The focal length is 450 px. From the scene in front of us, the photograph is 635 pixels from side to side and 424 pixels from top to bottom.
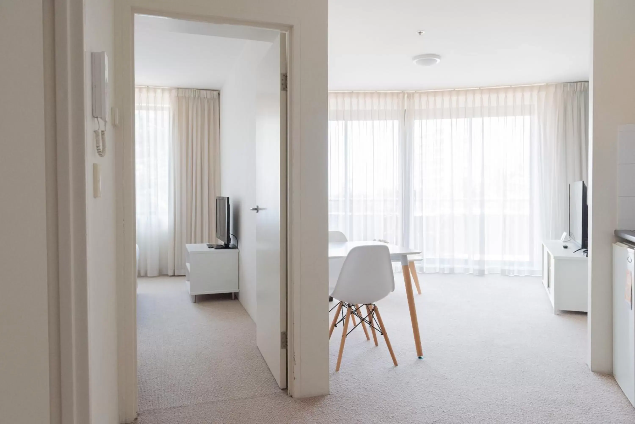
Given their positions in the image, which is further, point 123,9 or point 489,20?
point 489,20

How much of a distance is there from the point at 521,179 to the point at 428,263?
1722 millimetres

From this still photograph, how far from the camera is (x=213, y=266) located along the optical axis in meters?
4.96

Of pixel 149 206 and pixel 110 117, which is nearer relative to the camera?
pixel 110 117

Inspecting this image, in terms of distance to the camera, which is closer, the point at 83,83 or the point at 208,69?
the point at 83,83

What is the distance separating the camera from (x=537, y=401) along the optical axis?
8.29 ft

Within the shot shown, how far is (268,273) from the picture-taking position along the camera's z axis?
296 centimetres

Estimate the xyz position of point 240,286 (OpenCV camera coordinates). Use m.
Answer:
(-0.85, 0.82, 4.96)

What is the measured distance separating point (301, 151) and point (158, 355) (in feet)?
6.23

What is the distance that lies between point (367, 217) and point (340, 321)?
2.97 meters

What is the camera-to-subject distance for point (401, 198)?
21.4ft

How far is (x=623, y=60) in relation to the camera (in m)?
2.84

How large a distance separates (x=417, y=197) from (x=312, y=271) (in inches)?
167

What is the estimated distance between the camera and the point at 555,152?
6.04 meters

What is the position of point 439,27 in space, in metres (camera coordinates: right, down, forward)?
(1.06, -1.60, 3.90)

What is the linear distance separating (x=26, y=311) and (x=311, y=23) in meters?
2.03

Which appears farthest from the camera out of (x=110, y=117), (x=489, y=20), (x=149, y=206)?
(x=149, y=206)

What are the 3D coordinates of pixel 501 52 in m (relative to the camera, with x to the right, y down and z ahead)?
(1.89, -1.64, 4.62)

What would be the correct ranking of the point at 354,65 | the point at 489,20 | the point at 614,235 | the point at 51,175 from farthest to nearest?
1. the point at 354,65
2. the point at 489,20
3. the point at 614,235
4. the point at 51,175

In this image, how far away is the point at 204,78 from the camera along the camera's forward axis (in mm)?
5836

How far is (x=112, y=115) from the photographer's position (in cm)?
215

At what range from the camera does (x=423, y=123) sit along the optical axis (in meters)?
6.50

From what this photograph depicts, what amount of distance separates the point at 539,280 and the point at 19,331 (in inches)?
241
